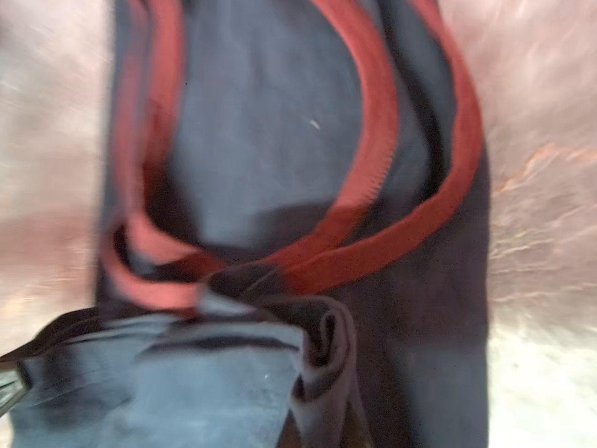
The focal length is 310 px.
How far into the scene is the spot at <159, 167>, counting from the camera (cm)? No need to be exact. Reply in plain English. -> From the viewpoint of this photo, the spot at <159, 167> is 20 centimetres away.
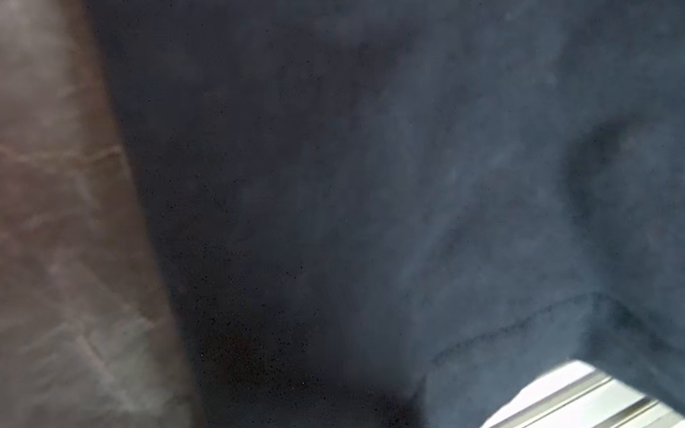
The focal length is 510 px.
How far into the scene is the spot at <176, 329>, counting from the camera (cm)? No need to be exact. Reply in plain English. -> From the viewpoint of this photo, the spot at <176, 329> is 8 centimetres away.
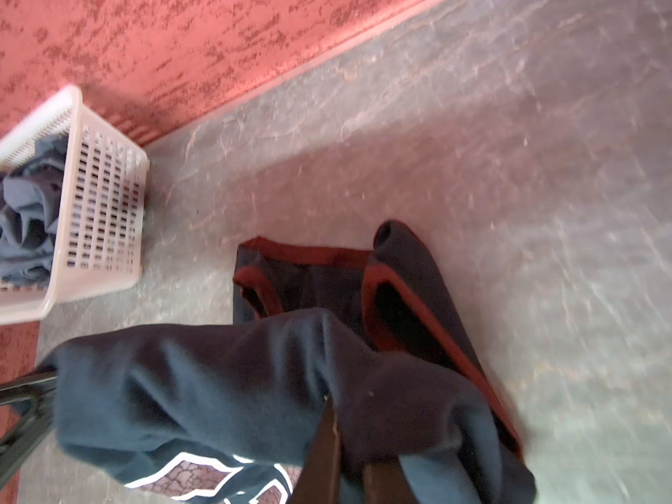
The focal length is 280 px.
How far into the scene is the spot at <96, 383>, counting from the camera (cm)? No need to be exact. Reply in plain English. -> From the viewpoint of this photo, the spot at <96, 383> is 13 centimetres away.
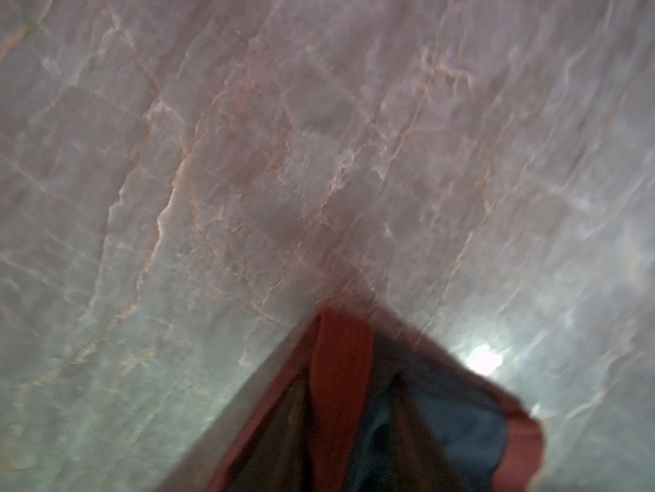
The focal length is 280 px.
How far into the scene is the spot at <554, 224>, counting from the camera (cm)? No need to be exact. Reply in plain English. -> From the viewpoint of this photo, the spot at <554, 224> is 10 centimetres away.
